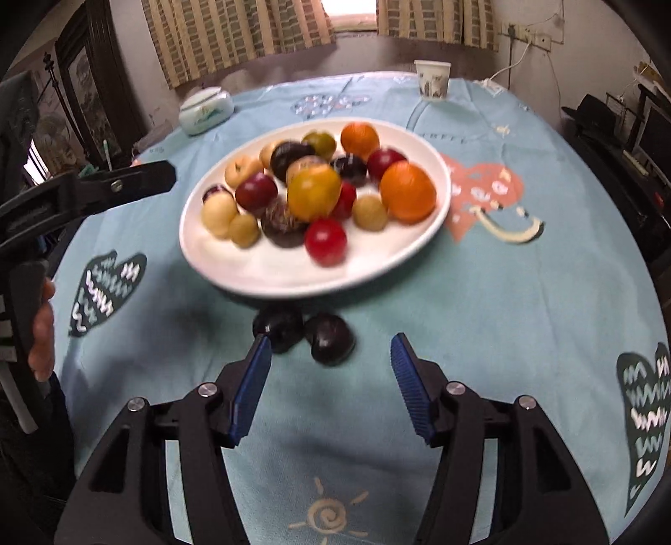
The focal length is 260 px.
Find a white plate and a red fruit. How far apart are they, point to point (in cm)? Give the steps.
White plate: pixel (264, 271), depth ≈ 19.6 cm
Red fruit: pixel (325, 237), depth ≈ 17.3 cm
Offset in the image plane ≈ 5.3 cm
Depth offset = 19.6 − 17.3 = 2.3 cm
Total distance = √(offset in the image plane² + depth offset²) = √(5.3² + 2.3²) = 5.8 cm
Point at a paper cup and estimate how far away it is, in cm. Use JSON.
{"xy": [432, 72], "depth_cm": 33.7}
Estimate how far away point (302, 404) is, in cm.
14.1
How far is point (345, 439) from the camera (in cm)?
12.5
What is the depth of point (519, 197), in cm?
20.6
